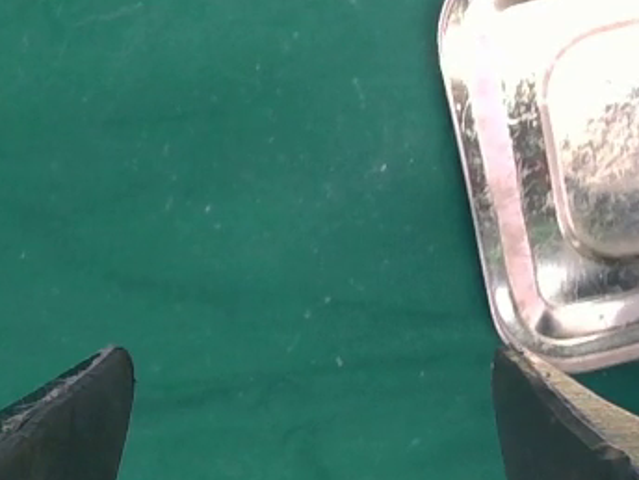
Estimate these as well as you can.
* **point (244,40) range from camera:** 10.4 inches
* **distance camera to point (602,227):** 11.1 inches
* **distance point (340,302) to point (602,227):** 4.3 inches
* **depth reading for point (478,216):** 11.0 inches
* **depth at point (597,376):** 11.7 inches
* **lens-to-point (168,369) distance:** 11.5 inches
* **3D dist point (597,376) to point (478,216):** 3.4 inches
